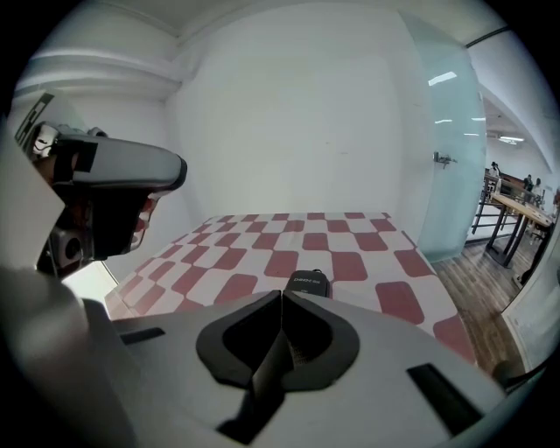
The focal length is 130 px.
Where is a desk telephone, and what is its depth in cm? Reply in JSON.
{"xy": [309, 283], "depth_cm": 15.4}
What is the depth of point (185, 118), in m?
0.91
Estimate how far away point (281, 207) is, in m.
1.12
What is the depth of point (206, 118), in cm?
88.7
